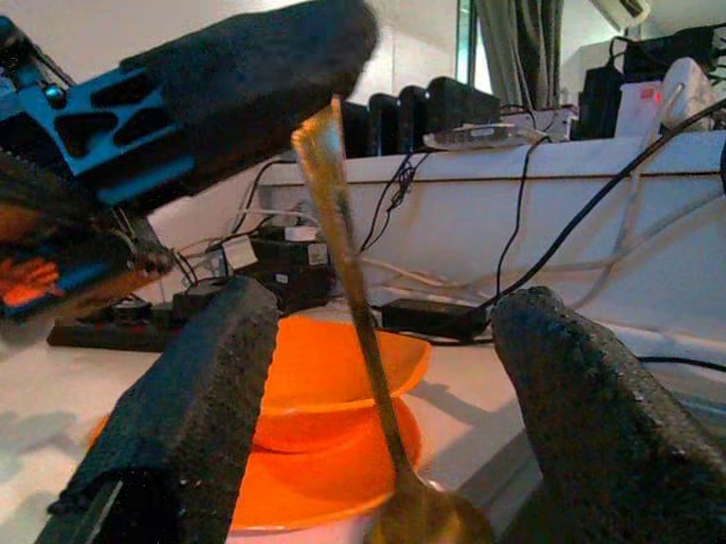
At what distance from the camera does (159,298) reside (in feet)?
2.513

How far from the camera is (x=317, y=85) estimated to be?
0.391ft

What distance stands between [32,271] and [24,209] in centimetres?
2.2

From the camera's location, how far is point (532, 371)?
0.282ft

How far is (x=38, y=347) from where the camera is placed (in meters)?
0.588

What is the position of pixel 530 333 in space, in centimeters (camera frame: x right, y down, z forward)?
(3.3, 1.3, 8.8)

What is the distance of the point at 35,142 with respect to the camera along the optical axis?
110mm

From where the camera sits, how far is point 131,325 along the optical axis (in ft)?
1.876

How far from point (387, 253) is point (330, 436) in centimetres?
40.6

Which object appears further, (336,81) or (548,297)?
(336,81)

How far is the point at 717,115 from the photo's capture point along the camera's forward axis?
16.27 inches

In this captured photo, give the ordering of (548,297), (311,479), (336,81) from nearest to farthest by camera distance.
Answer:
(548,297)
(336,81)
(311,479)

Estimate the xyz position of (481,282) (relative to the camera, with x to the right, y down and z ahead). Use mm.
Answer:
(150, 18, 575)

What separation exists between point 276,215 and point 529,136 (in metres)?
0.457

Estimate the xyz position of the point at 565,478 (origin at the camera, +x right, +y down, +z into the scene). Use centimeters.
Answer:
(3.3, 3.4, 7.3)

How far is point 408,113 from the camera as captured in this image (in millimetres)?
702

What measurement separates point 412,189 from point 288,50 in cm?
53.9

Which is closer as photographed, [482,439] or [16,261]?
[16,261]

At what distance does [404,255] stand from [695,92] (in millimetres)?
380

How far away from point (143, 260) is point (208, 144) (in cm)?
3.4

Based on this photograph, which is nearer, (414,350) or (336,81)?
(336,81)

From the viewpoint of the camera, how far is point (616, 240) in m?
0.465

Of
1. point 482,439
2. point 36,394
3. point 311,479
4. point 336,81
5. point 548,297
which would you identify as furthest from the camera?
point 36,394
